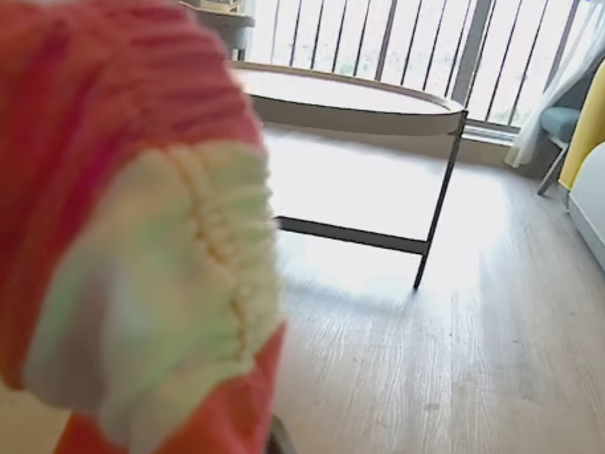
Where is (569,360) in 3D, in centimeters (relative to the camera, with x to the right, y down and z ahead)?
(58.5, 30.0, 151.1)

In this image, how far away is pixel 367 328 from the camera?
4.915ft

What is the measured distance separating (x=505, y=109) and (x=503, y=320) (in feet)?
8.536

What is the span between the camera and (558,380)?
4.624 ft

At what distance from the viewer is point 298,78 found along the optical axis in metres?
1.820

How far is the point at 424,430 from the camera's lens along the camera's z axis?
1.138 m

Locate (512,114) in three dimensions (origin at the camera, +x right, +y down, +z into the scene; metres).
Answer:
(1.168, -0.613, 4.028)

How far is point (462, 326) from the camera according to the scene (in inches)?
62.93

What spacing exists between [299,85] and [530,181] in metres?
2.056

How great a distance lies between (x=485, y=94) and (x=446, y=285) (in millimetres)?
2434

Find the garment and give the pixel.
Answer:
[74, 180]

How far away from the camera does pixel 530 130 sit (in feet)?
12.030

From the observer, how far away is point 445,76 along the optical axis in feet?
13.181

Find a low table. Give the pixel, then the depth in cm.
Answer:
(352, 115), 142.7 cm

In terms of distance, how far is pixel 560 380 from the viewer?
1.411m
